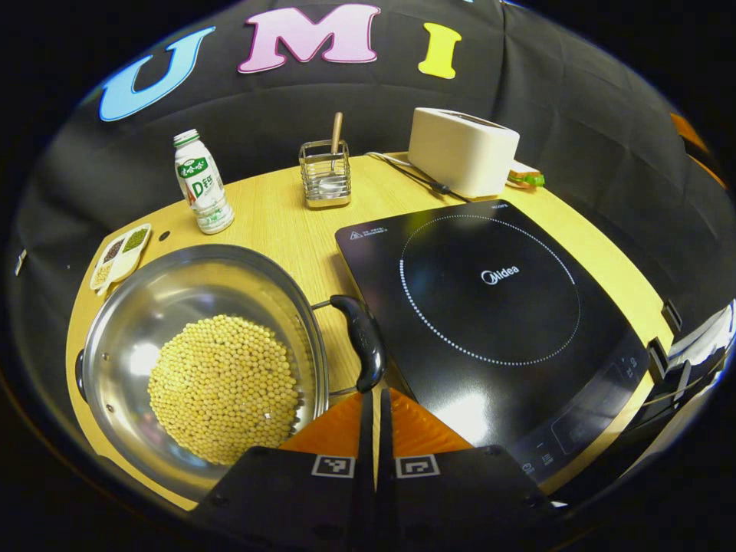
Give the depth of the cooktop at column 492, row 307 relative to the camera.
19.1 centimetres

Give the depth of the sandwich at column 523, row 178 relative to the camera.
42.0 centimetres

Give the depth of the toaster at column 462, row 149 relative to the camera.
33.1 centimetres

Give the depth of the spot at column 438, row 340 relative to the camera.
17.3 centimetres

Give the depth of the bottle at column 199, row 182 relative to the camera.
27.9 centimetres

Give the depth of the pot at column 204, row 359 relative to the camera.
19.7 centimetres

